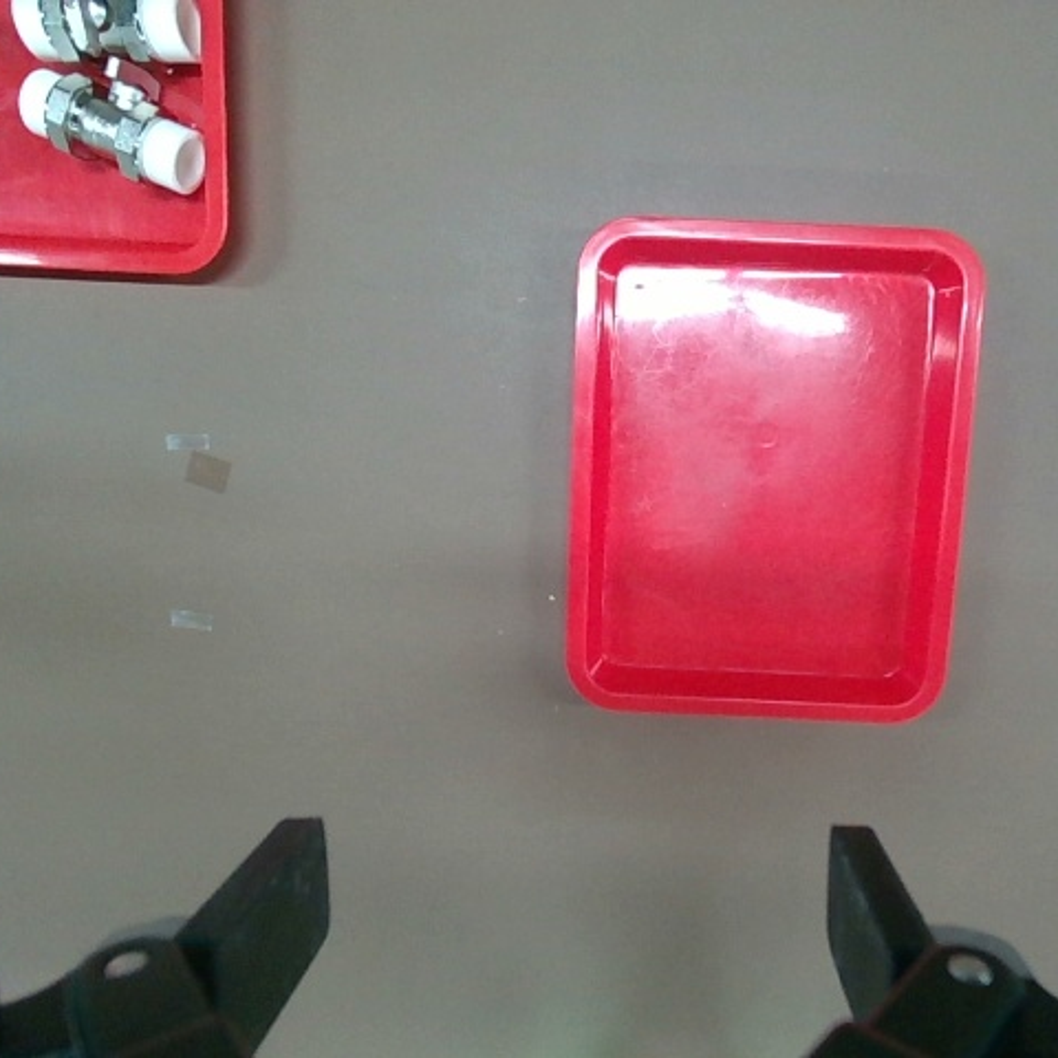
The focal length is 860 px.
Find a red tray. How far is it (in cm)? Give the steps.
Position in the image: (770, 472)
Edge pixels: (761, 715), (783, 226)
Apparent size = sqrt((783 - 761)**2 + (715 - 226)**2) = 489 px
Real size ~ 32.8 cm
Depth = focal length * real size / apparent size = 860 * 32.8 / 489 = 57.7 cm
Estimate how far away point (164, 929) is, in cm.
66.9
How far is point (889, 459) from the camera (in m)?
0.59
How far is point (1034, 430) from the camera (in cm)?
59.1
